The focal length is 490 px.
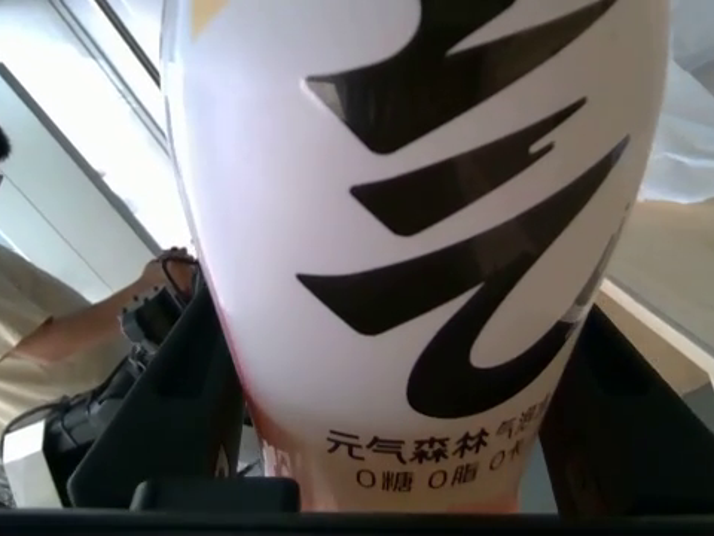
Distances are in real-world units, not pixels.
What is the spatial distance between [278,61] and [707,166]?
377 millimetres

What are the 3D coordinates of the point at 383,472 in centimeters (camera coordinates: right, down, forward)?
(0.4, 3.4, 8.1)

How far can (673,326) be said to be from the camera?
0.27 meters

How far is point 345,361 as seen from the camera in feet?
0.23

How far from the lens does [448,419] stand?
7.5 centimetres

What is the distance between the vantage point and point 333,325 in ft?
0.21

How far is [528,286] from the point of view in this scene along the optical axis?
0.07 meters

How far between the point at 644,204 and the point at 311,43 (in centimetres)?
39.6

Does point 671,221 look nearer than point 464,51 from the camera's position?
No

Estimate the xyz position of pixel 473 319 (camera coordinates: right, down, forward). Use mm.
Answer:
(16, 7, 65)

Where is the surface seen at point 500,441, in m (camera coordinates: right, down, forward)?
(0.024, 0.029, 0.081)

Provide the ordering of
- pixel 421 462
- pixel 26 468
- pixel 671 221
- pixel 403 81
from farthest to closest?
1. pixel 26 468
2. pixel 671 221
3. pixel 421 462
4. pixel 403 81

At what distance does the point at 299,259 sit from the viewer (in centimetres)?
6.1

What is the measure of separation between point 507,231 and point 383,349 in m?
0.02

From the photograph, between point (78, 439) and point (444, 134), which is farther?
point (78, 439)

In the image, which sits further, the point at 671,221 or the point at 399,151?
the point at 671,221

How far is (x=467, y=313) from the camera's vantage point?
6.5cm

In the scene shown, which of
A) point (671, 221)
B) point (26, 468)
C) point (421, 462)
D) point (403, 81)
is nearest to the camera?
point (403, 81)

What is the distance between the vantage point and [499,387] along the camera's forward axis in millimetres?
73

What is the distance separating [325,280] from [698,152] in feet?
1.27

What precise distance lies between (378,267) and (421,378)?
20mm

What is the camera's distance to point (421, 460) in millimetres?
79
